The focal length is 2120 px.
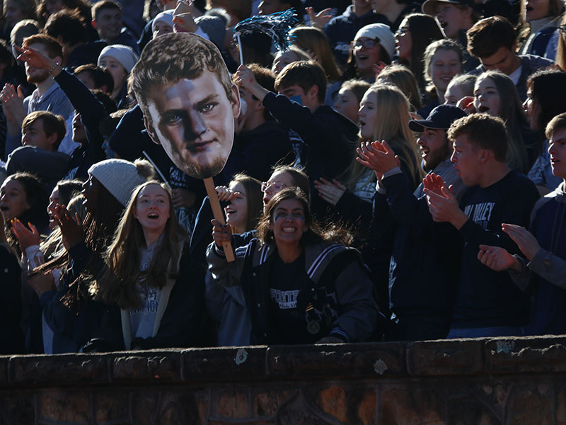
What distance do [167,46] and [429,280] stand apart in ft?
6.41

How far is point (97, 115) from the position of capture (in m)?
17.0

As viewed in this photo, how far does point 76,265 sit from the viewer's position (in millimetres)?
13523

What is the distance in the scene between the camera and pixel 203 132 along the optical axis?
1153 centimetres

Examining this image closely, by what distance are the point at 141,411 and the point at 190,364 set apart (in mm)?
473

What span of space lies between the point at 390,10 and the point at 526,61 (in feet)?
17.7

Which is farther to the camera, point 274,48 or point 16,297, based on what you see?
point 274,48

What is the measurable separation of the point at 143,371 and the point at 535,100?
3.56 metres

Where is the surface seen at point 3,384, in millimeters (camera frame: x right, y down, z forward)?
(-1466, 899, 11094)

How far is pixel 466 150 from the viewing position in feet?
38.0

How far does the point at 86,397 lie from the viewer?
10.8 m

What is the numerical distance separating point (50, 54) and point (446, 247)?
10.1 m

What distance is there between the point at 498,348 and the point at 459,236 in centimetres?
284

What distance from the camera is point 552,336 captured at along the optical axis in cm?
910

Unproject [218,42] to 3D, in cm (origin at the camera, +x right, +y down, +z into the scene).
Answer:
(-59, -154, 1919)

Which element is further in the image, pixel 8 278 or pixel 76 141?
pixel 76 141

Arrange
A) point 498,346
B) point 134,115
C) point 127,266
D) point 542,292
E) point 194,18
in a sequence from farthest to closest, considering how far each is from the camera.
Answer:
point 194,18 > point 134,115 > point 127,266 > point 542,292 > point 498,346

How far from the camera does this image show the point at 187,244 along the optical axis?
13222mm

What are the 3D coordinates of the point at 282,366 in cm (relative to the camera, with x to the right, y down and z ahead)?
(0, 72, 985)

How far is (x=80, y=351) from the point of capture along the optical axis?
13.0 metres

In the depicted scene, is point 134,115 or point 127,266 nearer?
point 127,266

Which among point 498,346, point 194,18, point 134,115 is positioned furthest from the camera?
point 194,18

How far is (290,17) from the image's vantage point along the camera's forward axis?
14.5 m
